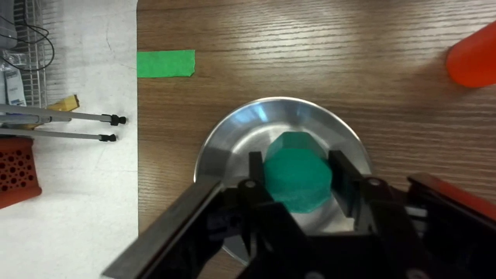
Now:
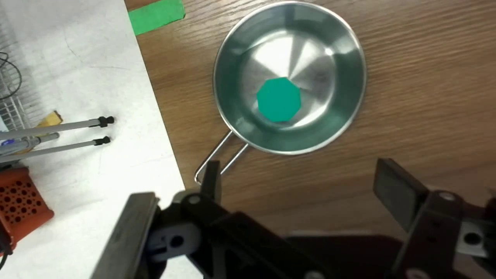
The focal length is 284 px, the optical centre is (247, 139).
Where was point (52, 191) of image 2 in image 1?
[47, 170]
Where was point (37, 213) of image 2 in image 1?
[26, 187]
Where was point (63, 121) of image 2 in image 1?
[79, 107]
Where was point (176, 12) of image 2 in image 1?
[185, 68]
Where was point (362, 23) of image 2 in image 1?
[385, 143]
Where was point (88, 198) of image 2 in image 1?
[78, 188]
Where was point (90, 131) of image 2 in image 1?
[100, 125]
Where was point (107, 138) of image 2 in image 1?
[114, 137]
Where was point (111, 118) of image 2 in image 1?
[124, 119]
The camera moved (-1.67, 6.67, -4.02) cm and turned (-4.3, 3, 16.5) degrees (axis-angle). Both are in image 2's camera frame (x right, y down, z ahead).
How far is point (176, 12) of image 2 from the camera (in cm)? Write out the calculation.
In image 1: (185, 68)
Lens distortion: small
Corrected for the turn = (185, 68) rotated by (4.3, -3, -16.5) degrees = (147, 68)
Parallax in y = 68 - 12 = 56 px
Pixels from centre = 68 - 139 = -71 px
Depth = (focal length * move down - pixels from centre * move ahead) / parallax = (284 * 6.67 - (-71) * (-4.02)) / 56 = (1894.28 - 285.42) / 56 = 1608.86 / 56 = 28.7 cm
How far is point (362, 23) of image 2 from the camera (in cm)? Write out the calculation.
In image 1: (385, 143)
Lens distortion: small
Corrected for the turn = (385, 143) rotated by (4.3, -3, -16.5) degrees = (361, 85)
Parallax in y = 85 - 23 = 62 px
Pixels from centre = 85 - 139 = -54 px
Depth = (focal length * move down - pixels from centre * move ahead) / parallax = (284 * 6.67 - (-54) * (-4.02)) / 62 = (1894.28 - 217.08) / 62 = 1677.2 / 62 = 27.1 cm
